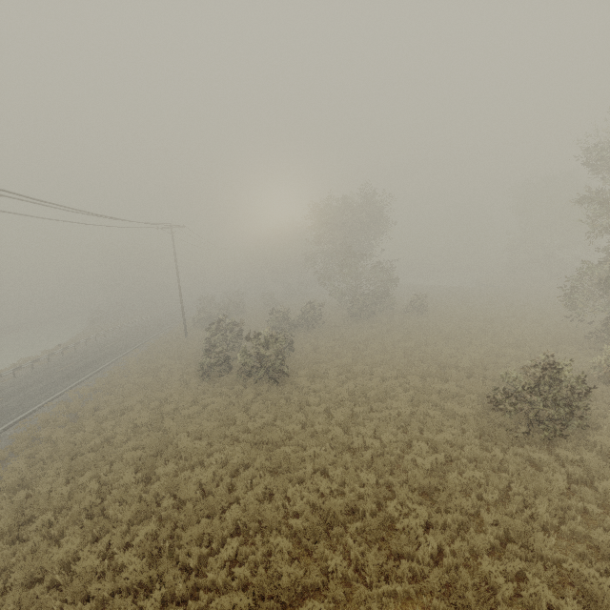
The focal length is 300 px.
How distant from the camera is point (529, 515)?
800 cm

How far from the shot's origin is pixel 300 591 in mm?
6391

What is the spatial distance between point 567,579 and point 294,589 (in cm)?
576

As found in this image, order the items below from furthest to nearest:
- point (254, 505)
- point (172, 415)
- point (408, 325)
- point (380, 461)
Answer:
point (408, 325) > point (172, 415) > point (380, 461) > point (254, 505)

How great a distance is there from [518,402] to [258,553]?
9711 mm

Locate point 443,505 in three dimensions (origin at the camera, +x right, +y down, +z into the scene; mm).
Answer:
(3698, 5350, 8133)

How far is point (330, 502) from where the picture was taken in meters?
8.28

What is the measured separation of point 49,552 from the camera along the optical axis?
8.20m

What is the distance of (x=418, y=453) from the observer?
1043cm

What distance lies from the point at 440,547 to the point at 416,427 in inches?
187

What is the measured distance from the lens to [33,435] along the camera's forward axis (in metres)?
14.4

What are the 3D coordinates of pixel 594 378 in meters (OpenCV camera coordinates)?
(13.35, 3.41, 14.08)

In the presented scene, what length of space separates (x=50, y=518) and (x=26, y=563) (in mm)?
1770

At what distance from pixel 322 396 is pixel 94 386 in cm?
1576

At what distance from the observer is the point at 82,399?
18750mm

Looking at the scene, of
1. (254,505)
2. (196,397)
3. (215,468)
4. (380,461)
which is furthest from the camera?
(196,397)

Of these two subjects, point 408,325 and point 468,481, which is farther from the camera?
point 408,325

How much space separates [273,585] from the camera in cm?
658

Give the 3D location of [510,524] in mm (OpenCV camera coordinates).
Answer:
(4875, 5214, 7238)

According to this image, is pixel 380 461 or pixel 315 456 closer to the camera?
pixel 380 461

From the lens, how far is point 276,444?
40.7ft

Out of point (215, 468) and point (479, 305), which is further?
point (479, 305)
